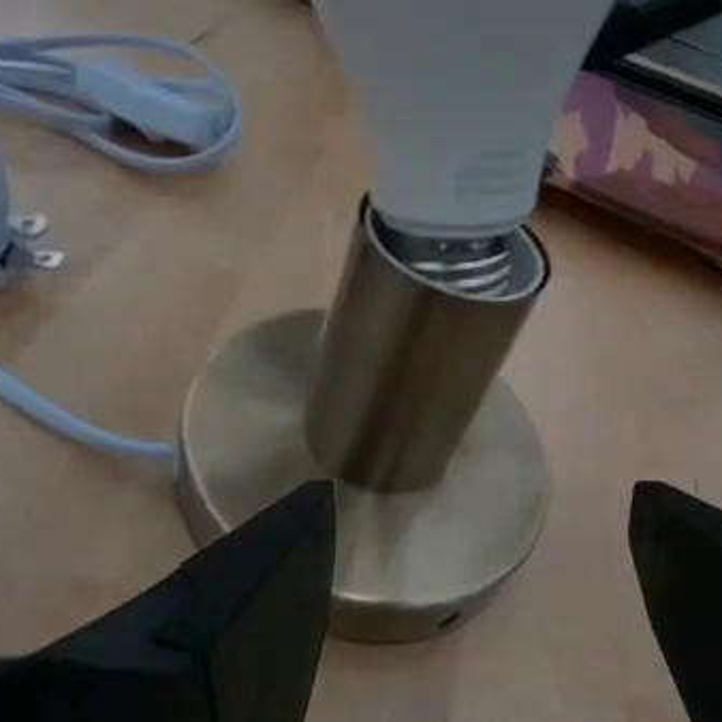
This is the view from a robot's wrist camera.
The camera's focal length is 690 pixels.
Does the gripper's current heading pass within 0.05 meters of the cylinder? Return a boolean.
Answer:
True
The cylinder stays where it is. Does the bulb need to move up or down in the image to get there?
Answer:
Down.
